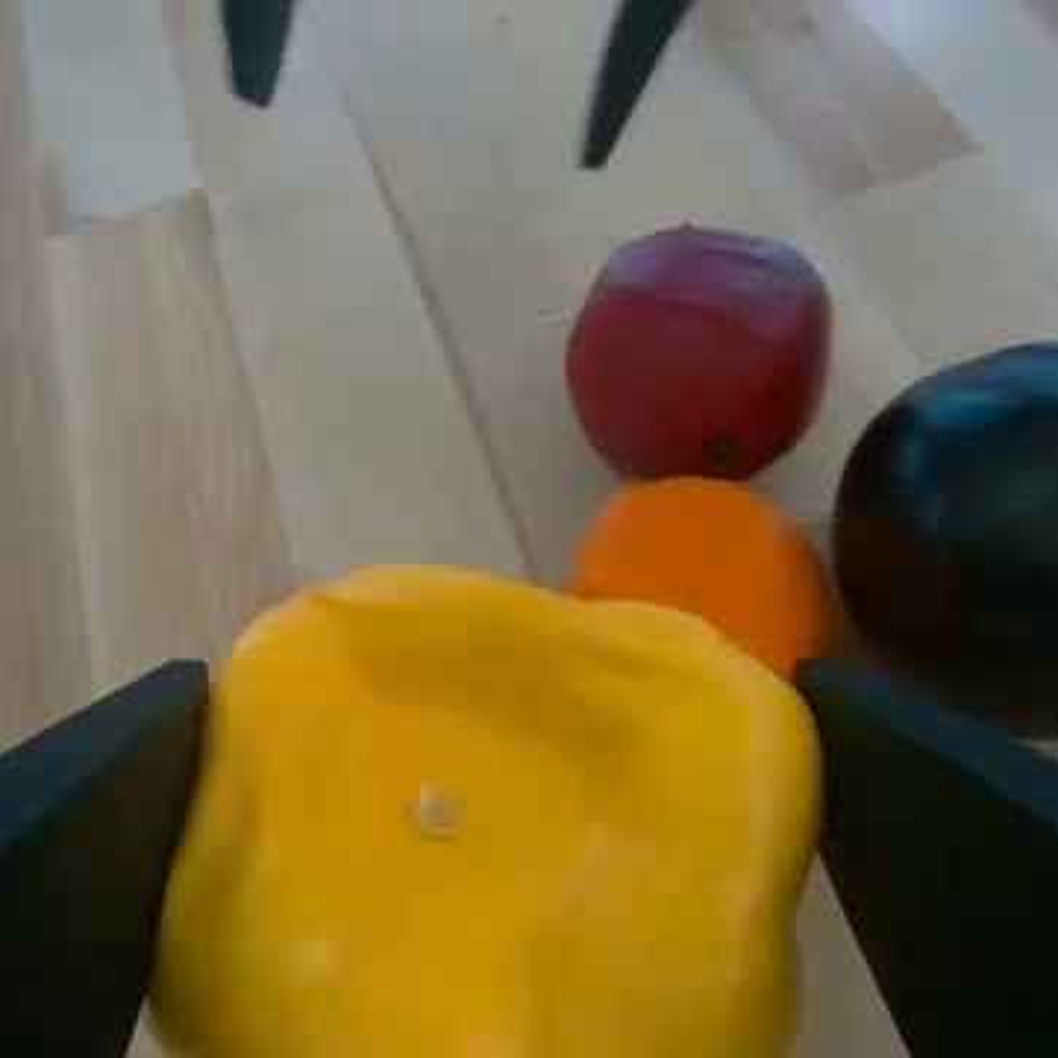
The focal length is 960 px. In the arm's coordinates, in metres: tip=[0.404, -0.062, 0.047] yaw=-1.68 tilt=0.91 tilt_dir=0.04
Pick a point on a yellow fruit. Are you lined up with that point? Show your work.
Yellow fruit: pixel (495, 809)
Where the gripper would land, going straight down: (514, 704)
Offset right in the image ≈ -0.001 m
Offset up in the image ≈ -0.014 m
Image right, in the arm's axes = (cos(yaw), sin(yaw)) = (cos(-1.68), sin(-1.68)) = (-0.109, -0.994)
Image up, in the arm's axes = (-sin(yaw), cos(yaw)) = (0.994, -0.109)
Move = offset right · image right + offset up · image up = -0.001 · (-0.109, -0.994) + (-0.014) · (0.994, -0.109) = (-0.014, 0.003) m
New position = tip + move = (0.404, -0.062) + (-0.014, 0.003) = (0.390, -0.059) m
Length of the move = √((-0.014)² + 0.003²) = 0.014 m
Lined up (within 0.02 m)? 0.014 < 0.02, so yes
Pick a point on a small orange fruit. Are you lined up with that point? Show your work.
Small orange fruit: pixel (700, 568)
Where the gripper would land, going straight down: (514, 704)
Offset right in the image ≈ 0.027 m
Offset up in the image ≈ 0.032 m
Image right, in the arm's axes = (cos(yaw), sin(yaw)) = (cos(-1.68), sin(-1.68)) = (-0.109, -0.994)
Image up, in the arm's axes = (-sin(yaw), cos(yaw)) = (0.994, -0.109)
Move = offset right · image right + offset up · image up = 0.027 · (-0.109, -0.994) + 0.032 · (0.994, -0.109) = (0.029, -0.030) m
New position = tip + move = (0.404, -0.062) + (0.029, -0.030) = (0.433, -0.092) m
Length of the move = √(0.029² + (-0.030)²) = 0.042 m
Lined up (within 0.02 m)? 0.042 ≥ 0.02, so no
